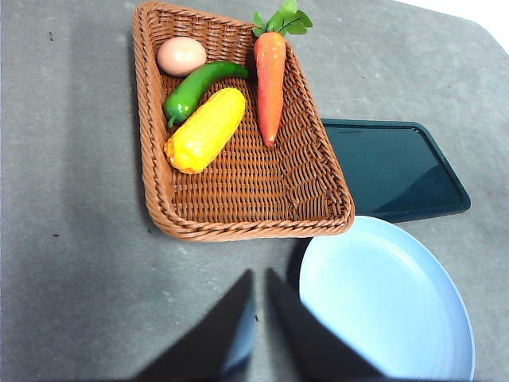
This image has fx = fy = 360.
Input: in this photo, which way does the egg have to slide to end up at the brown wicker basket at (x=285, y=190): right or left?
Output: Right
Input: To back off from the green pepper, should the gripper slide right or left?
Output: Right
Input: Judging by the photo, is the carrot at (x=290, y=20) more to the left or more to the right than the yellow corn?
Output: Right
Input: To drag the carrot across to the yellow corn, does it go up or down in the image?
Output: Down
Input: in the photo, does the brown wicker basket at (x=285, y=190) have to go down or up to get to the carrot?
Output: Up
